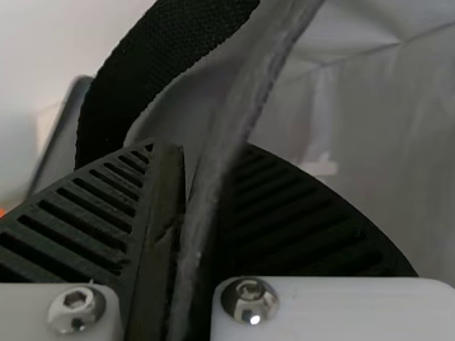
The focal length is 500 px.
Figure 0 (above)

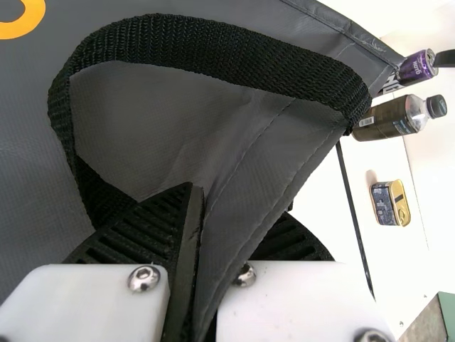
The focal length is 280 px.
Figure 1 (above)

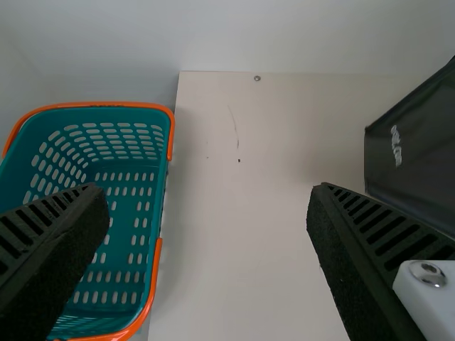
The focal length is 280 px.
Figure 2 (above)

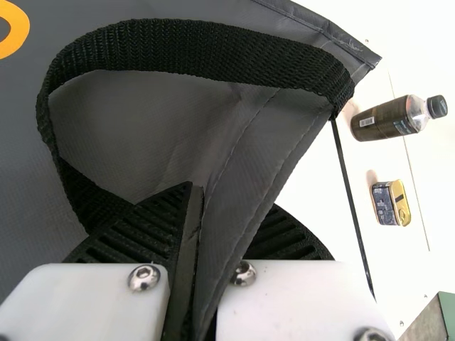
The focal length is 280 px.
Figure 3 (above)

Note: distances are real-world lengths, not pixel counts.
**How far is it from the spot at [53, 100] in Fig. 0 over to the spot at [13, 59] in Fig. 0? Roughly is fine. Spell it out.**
eight centimetres

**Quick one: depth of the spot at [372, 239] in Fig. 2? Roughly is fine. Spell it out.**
eight centimetres

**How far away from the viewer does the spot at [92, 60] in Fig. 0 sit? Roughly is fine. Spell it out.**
fifty-five centimetres

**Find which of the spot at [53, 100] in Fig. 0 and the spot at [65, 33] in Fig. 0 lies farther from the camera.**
the spot at [53, 100] in Fig. 0

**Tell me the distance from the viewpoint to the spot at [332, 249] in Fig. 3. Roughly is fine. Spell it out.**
fifty-one centimetres

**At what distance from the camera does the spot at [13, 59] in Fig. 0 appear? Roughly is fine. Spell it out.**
fifty-two centimetres

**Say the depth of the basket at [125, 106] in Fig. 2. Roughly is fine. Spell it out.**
fifty-two centimetres

